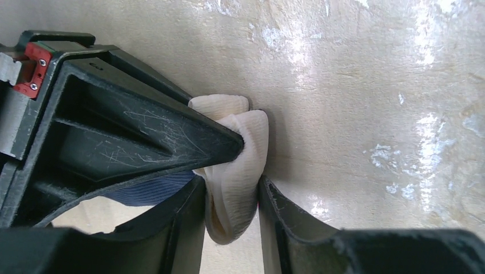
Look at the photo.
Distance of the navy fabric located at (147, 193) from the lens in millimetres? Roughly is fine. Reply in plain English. The estimated depth of the navy fabric located at (147, 193) from the camera is 181 millimetres.
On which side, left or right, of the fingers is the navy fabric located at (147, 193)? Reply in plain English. To bring the tool in line with the navy fabric located at (147, 193), nudge it left.
